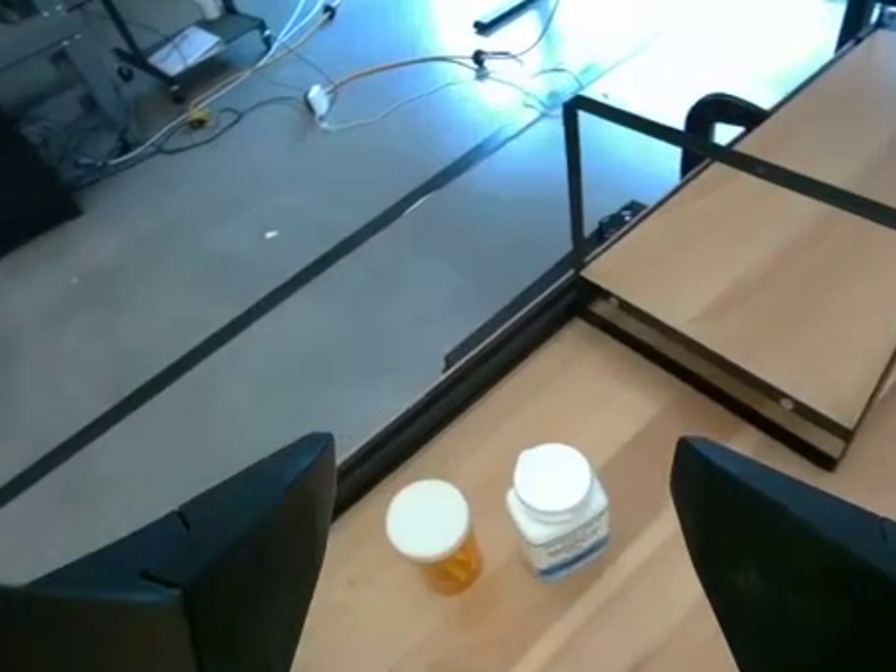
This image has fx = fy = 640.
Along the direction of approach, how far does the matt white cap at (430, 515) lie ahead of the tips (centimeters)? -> That'd be 19.4 cm.
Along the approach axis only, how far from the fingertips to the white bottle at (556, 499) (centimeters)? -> Still 17.5 cm.
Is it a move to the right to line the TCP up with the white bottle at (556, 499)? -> Yes
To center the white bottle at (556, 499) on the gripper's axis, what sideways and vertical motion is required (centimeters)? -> It's 4.3 cm right and 11.6 cm down.
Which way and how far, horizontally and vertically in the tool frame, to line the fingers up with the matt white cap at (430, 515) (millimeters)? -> Shift 20 mm left and 137 mm down.
